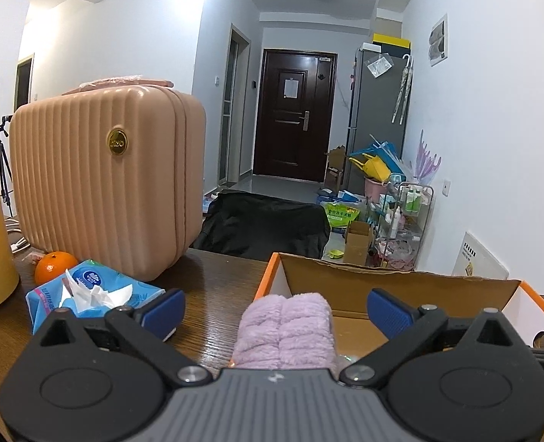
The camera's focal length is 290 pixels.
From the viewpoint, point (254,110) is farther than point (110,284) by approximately 13.6 ft.
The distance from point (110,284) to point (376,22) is 12.7 ft.
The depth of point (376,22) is 9.1 ft.
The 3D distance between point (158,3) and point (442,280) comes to 10.4 ft.
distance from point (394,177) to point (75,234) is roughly 6.9 ft
